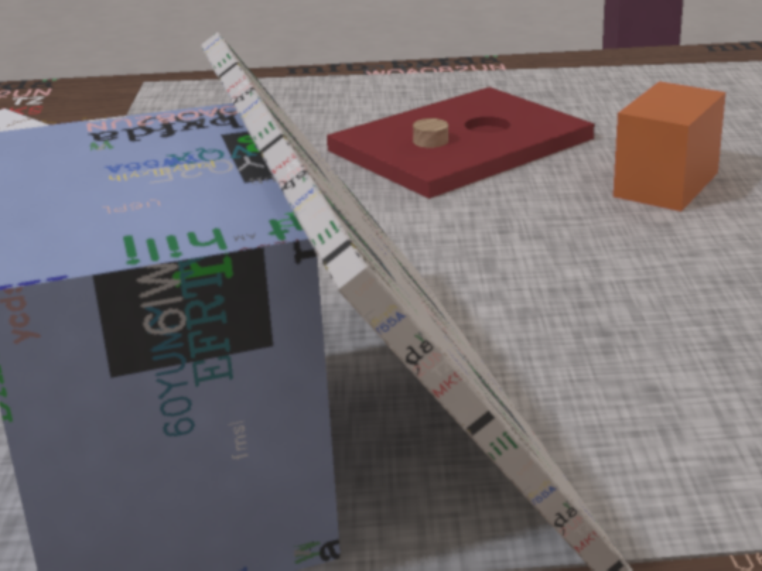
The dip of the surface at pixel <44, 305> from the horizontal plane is 90 deg.
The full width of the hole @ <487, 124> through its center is 2.4 centimeters.
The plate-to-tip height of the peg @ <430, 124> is 0.9 centimeters.
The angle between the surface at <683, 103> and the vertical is 90 deg.
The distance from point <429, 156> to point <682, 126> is 12.2 centimeters.
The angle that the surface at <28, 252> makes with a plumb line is 90 deg.
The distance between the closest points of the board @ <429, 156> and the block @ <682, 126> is 3.9 centimeters.
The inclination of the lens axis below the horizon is 29 deg.
